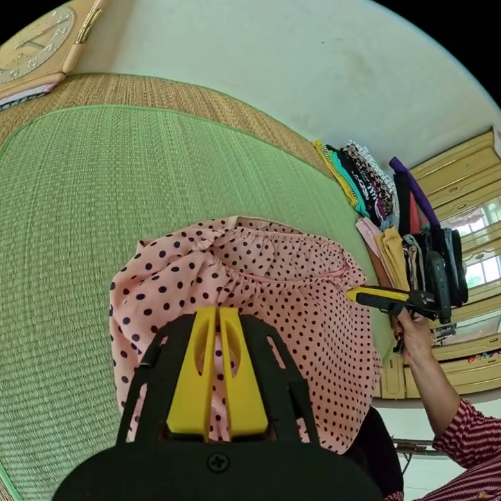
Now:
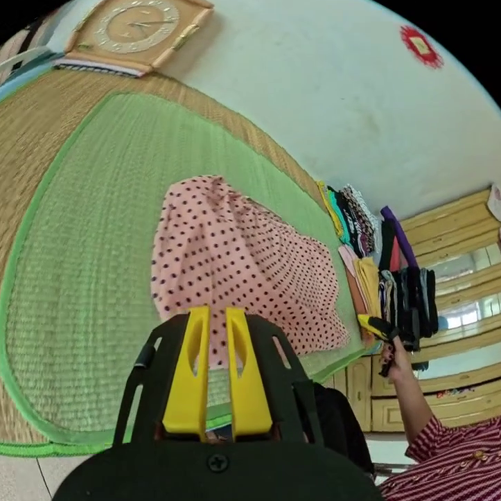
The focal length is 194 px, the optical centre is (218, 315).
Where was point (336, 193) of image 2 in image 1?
[338, 152]
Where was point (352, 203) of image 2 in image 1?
[360, 163]
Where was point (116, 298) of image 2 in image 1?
hidden
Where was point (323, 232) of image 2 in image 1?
[334, 205]
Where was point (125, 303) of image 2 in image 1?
hidden
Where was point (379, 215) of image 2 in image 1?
[389, 170]
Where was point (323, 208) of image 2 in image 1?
[328, 175]
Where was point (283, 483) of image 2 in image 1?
on the gripper
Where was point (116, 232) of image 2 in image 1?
[62, 387]
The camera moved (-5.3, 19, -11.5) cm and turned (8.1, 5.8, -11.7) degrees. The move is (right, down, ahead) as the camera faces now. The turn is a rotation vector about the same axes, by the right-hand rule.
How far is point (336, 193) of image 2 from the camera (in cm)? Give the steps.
Match in image 1: (338, 152)
Lens distortion: too large to triangulate
Depth by eye ≈ 105.0 cm
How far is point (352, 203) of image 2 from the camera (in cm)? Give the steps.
Match in image 1: (360, 163)
Lens distortion: too large to triangulate
Depth by eye ≈ 96.9 cm
